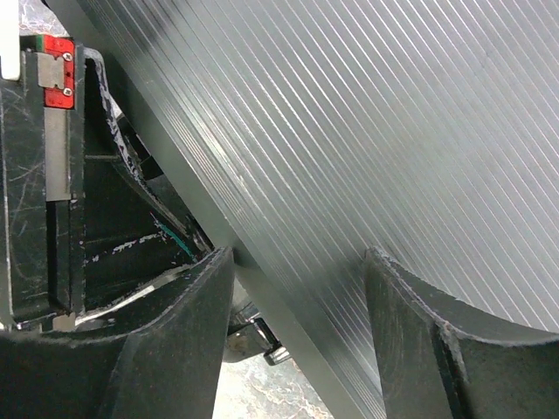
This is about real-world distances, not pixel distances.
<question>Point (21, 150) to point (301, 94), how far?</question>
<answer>9.8 centimeters</answer>
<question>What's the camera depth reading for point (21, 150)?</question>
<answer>10.9 centimeters</answer>
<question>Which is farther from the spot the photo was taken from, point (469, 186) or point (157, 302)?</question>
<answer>Point (469, 186)</answer>
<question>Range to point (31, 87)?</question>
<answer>10.8 centimeters</answer>
